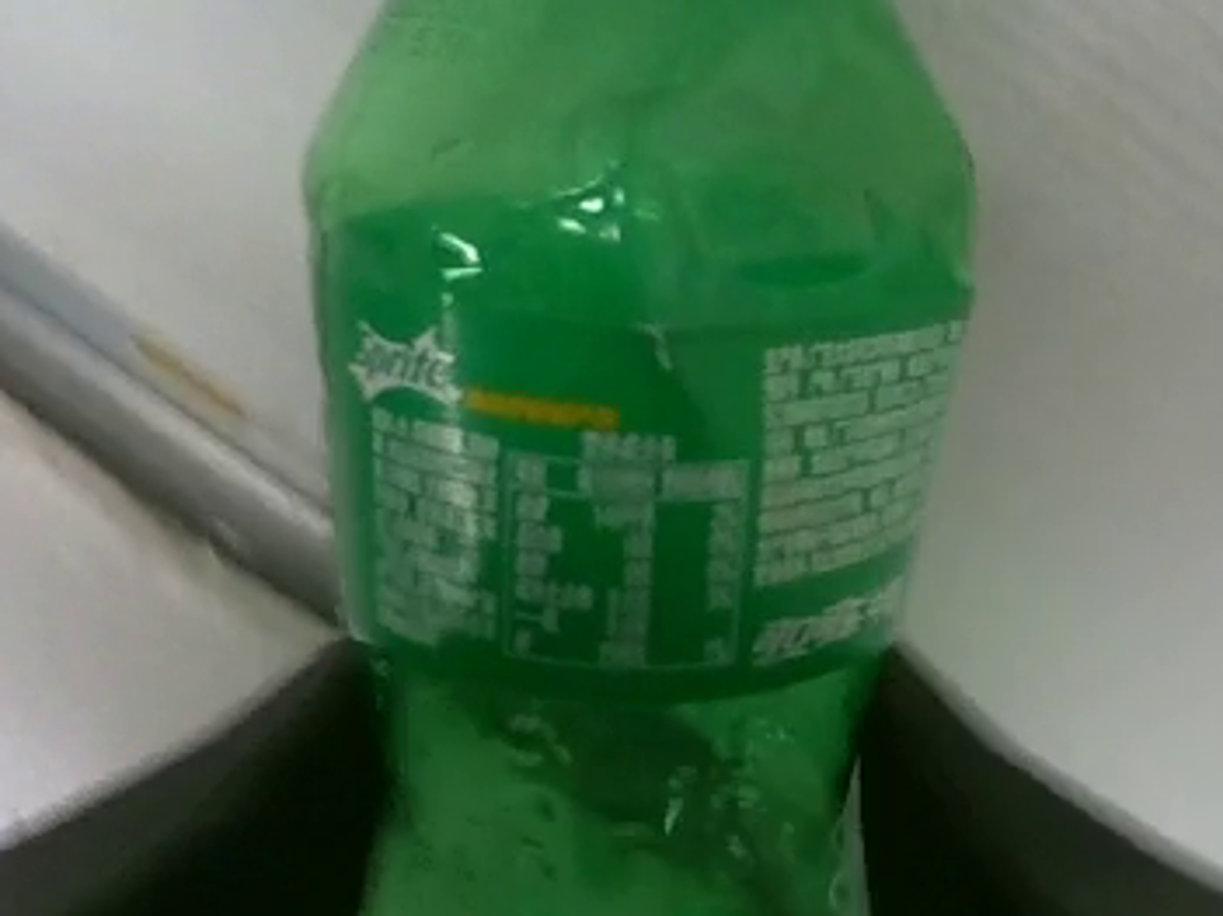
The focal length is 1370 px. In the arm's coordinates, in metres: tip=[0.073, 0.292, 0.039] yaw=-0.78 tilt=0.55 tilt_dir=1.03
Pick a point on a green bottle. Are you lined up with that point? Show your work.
Green bottle: at (632, 454)
Where the gripper would land: (626, 660)
Offset right in the picture ~ 0.007 m
Offset up in the picture ~ 0.035 m
Picture right, in the arm's axes = (cos(yaw), sin(yaw)) = (cos(-0.78), sin(-0.78)) = (0.711, -0.703)
Picture up, in the arm's axes = (-sin(yaw), cos(yaw)) = (0.703, 0.711)
Move = offset right * picture right + offset up * picture up = 0.007 * (0.711, -0.703) + 0.035 * (0.703, 0.711) = (0.030, 0.020) m
Goal = tip + move = (0.073, 0.292) + (0.030, 0.020) = (0.103, 0.312) m
Length of the move = sqrt(0.030**2 + 0.020**2) = 0.036 m
Lined up (within 0.02 m)? 0.036 >= 0.02, so no
